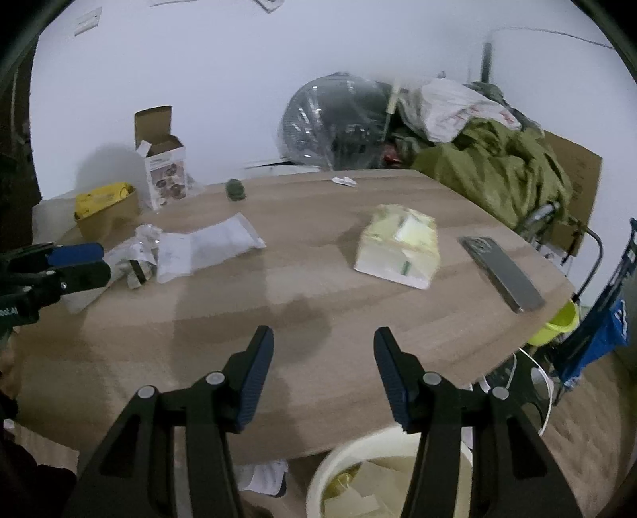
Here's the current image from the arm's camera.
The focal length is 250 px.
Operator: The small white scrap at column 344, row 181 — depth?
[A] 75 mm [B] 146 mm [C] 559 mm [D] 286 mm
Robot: C
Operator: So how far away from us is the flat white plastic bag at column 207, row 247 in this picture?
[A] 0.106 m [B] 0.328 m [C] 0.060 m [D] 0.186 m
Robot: B
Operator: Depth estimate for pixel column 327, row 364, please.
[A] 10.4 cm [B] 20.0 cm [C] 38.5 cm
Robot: B
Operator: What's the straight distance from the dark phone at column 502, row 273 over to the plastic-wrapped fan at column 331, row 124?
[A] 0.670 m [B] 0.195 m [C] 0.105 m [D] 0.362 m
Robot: A
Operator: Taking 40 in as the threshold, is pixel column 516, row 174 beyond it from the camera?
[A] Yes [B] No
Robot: B
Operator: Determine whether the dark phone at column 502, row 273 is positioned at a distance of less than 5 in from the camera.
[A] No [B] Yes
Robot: A
